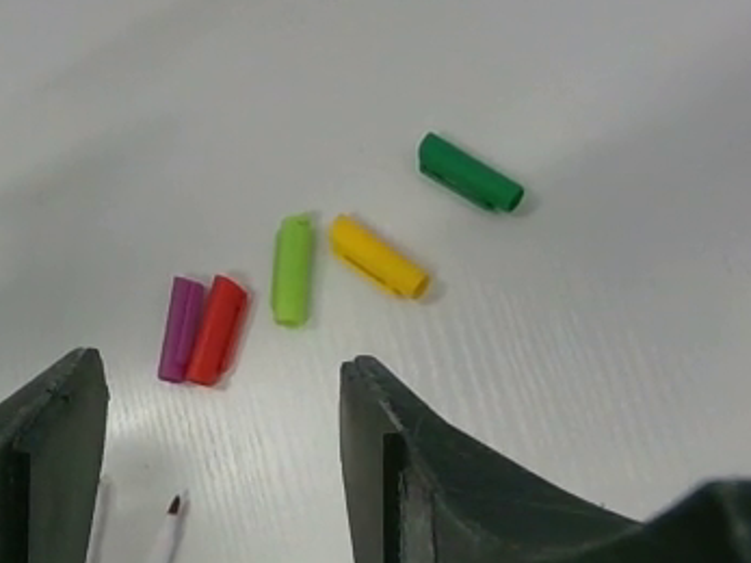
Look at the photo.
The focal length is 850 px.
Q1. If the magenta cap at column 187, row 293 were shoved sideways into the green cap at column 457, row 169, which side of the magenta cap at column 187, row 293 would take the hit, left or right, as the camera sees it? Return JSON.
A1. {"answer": "right"}

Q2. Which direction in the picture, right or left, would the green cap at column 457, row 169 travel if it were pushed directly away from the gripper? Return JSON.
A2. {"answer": "right"}

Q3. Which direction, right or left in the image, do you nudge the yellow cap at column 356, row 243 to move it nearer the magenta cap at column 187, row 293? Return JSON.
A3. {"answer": "left"}

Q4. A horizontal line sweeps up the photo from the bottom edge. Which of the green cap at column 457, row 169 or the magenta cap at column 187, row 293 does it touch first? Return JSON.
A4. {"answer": "the magenta cap"}

